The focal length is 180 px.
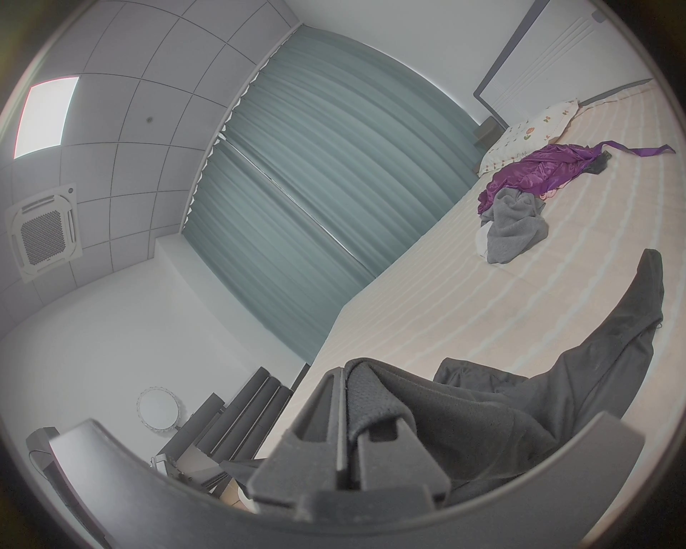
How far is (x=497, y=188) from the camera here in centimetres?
40.0

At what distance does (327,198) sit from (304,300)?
114.2 centimetres

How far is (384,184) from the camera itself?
148.7 centimetres

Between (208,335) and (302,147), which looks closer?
(302,147)

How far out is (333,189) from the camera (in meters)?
1.613

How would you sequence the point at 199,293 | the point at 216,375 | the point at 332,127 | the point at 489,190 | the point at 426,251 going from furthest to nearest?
the point at 199,293, the point at 216,375, the point at 332,127, the point at 426,251, the point at 489,190

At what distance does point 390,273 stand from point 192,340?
8.112 feet

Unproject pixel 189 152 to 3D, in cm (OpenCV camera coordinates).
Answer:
(-181.2, -145.7, 154.2)

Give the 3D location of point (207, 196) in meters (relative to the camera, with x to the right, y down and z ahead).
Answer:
(-1.798, -1.036, 2.006)

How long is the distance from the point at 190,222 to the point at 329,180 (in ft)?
7.433

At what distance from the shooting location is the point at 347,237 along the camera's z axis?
1733 mm

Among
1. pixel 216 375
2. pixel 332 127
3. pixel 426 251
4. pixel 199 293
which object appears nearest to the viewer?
pixel 426 251

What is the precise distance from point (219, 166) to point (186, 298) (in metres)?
1.789

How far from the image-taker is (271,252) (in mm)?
2006

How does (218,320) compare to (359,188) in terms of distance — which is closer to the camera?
(359,188)

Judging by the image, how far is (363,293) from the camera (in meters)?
1.432

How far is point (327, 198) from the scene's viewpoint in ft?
5.426

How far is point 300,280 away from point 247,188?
3.948ft

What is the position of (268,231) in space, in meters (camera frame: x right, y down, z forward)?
(-0.817, -0.482, 1.926)

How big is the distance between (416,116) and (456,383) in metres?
1.862

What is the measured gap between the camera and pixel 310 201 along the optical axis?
1703 millimetres

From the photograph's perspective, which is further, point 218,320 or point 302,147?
point 218,320

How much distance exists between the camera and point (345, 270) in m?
1.846
